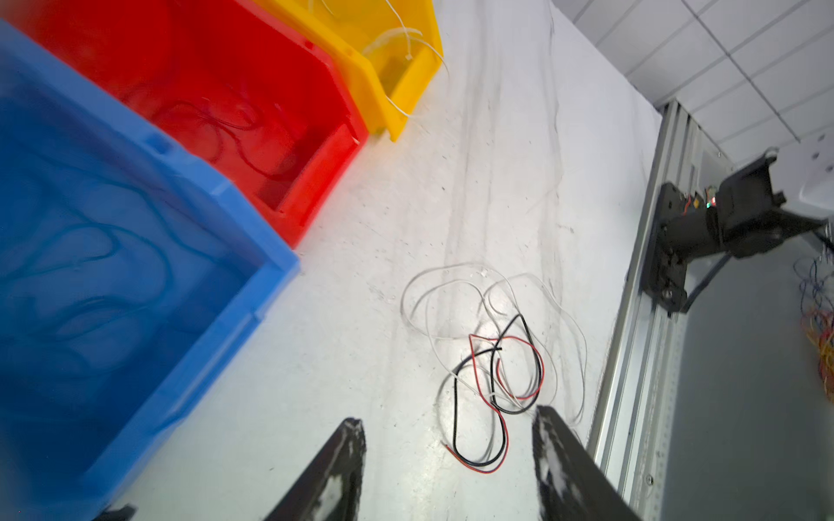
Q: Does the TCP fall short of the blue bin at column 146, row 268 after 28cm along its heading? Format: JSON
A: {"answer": false}
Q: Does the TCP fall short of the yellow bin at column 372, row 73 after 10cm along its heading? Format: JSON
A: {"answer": true}
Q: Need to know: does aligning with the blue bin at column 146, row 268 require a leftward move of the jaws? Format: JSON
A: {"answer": true}
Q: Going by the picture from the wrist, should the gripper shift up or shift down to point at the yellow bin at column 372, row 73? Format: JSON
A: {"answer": "up"}
